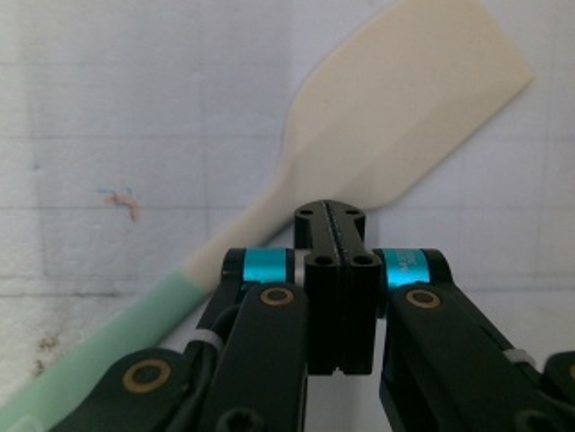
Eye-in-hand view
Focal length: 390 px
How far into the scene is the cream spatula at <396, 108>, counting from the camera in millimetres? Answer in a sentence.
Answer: The distance between the lens and the cream spatula at <396, 108> is 106 mm.
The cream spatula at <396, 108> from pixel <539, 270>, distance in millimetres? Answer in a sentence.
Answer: The distance of the cream spatula at <396, 108> from pixel <539, 270> is about 64 mm.
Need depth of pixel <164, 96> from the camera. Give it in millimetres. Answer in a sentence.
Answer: The z-distance from the camera to pixel <164, 96> is 105 mm.
